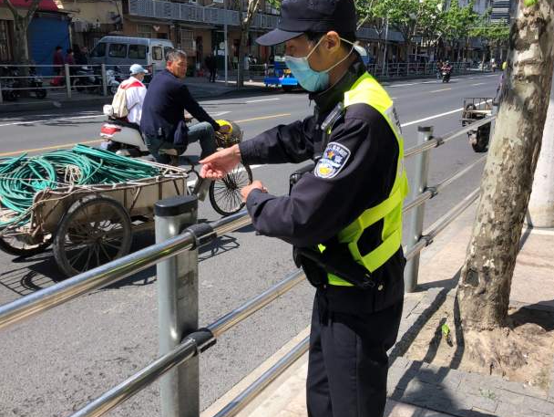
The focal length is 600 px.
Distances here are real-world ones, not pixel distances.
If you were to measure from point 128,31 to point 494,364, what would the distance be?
33.0m

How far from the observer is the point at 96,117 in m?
16.5

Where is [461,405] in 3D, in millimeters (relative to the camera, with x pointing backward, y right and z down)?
(-2973, 921, 982)

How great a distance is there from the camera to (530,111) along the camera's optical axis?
141 inches

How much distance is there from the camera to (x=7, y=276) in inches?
200

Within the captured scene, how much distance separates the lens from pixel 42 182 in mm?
5023

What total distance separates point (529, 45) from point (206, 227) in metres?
2.63

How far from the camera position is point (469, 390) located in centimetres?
310

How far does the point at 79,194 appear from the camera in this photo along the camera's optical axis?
484cm

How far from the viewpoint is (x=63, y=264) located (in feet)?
15.8

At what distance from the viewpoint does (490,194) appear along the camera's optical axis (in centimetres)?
378

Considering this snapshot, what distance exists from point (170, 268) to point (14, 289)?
3.52m

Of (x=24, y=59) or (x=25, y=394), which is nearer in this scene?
(x=25, y=394)

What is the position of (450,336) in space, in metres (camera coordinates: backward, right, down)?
(-3.83, 1.11, 0.82)

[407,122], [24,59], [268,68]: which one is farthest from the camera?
[268,68]

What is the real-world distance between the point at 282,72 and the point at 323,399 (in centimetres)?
2635

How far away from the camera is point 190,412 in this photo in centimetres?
199

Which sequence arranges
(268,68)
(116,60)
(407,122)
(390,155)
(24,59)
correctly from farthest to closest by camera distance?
(268,68)
(116,60)
(24,59)
(407,122)
(390,155)

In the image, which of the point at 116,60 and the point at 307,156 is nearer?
the point at 307,156

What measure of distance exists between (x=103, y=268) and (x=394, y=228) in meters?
0.92

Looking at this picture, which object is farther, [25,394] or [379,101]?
[25,394]

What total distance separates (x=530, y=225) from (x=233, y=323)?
16.9 feet

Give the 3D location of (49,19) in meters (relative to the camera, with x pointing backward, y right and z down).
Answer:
(-28.40, -10.50, -8.72)
